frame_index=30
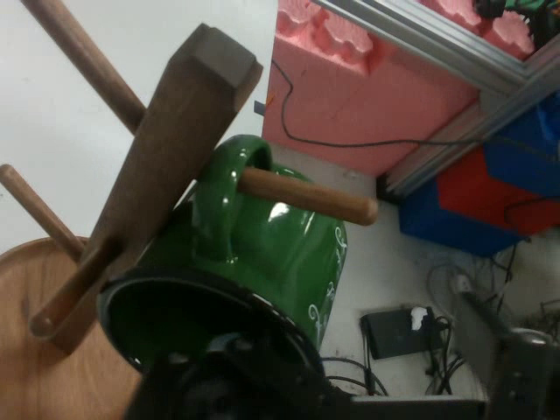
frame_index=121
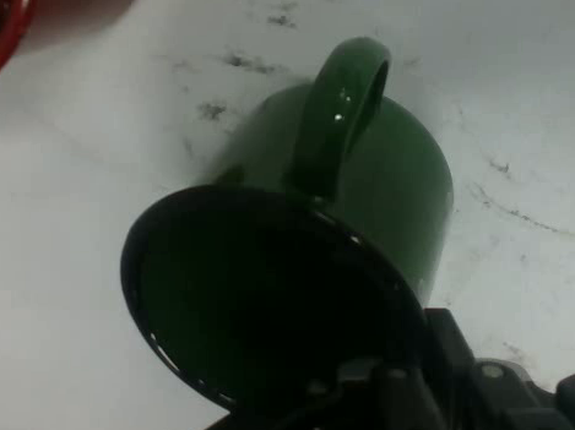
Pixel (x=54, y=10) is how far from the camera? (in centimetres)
20.9

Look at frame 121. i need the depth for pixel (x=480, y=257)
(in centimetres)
29.0

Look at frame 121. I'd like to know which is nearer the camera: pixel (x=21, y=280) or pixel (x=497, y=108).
pixel (x=497, y=108)

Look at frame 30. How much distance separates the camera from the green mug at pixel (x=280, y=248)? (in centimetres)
19.7

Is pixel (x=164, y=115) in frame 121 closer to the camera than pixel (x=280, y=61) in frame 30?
yes

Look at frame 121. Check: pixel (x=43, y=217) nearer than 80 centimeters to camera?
yes

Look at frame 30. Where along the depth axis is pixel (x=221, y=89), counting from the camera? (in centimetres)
15.0

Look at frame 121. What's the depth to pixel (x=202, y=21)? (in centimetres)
27.6

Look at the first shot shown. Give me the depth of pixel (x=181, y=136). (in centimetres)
16.6

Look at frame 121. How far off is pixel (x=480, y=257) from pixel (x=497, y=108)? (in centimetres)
6.1

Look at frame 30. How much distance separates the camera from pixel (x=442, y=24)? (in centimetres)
101.0

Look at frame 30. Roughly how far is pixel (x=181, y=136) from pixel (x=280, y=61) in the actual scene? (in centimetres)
101.0

